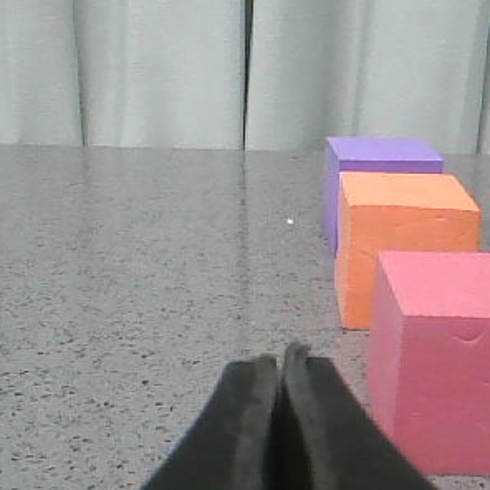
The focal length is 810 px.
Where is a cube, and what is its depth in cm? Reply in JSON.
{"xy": [477, 336], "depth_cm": 26.3}
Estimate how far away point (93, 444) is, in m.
0.294
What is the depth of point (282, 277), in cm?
45.0
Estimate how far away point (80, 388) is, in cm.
33.1
